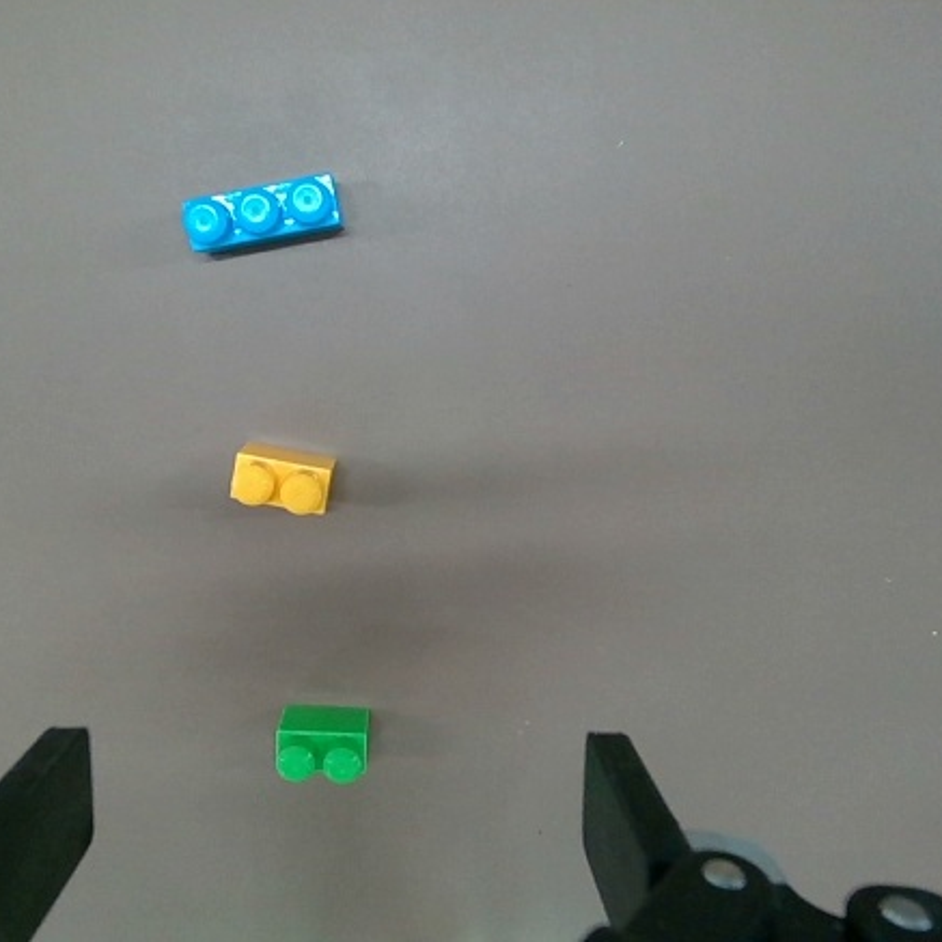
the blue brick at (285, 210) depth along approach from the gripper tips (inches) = 14.2
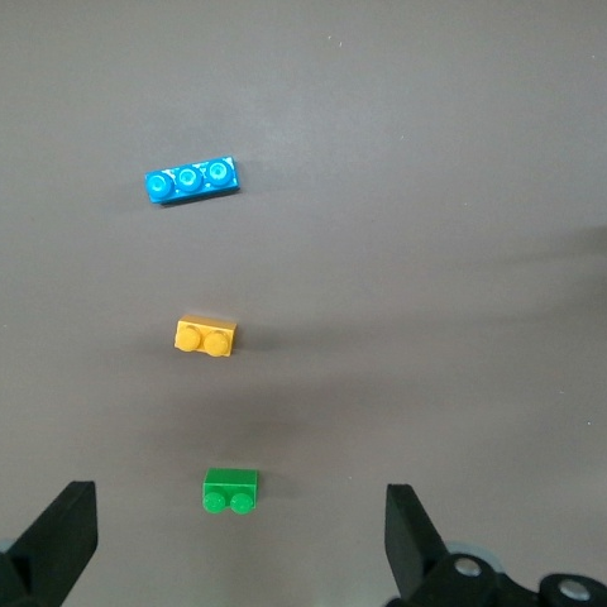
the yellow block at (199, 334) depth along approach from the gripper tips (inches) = 14.8
